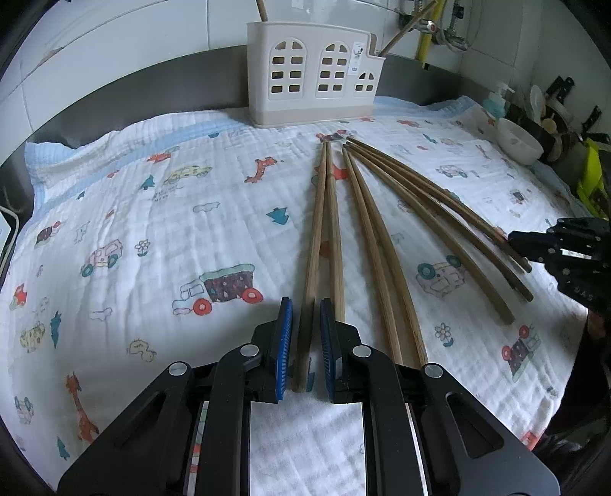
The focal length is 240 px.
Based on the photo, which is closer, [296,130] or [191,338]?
[191,338]

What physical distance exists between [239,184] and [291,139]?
10.1cm

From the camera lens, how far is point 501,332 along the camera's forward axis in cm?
11.5

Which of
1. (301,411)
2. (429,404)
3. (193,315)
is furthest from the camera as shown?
(193,315)

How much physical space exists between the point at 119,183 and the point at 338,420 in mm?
294

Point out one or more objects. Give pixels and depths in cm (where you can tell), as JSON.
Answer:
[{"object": "soap bottle", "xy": [497, 103]}, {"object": "cream utensil holder", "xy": [313, 76], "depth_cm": 23.6}, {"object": "printed cloth", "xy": [153, 229], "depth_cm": 15.6}, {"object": "white bowl", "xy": [519, 141]}]

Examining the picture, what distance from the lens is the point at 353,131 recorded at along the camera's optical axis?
0.273 m

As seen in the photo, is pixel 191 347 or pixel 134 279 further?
pixel 134 279

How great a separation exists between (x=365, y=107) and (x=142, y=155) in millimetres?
325

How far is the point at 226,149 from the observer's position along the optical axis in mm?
234

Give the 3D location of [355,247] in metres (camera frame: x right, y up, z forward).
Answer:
(0.032, 0.000, 0.156)

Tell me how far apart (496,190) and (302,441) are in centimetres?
33.4

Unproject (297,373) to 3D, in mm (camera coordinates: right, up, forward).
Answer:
(-5, -62, 103)

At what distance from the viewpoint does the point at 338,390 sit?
6.4cm

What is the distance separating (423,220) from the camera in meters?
0.177

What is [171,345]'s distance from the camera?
105 millimetres

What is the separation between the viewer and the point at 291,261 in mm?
146

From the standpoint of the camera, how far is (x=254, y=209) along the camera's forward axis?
6.84 inches
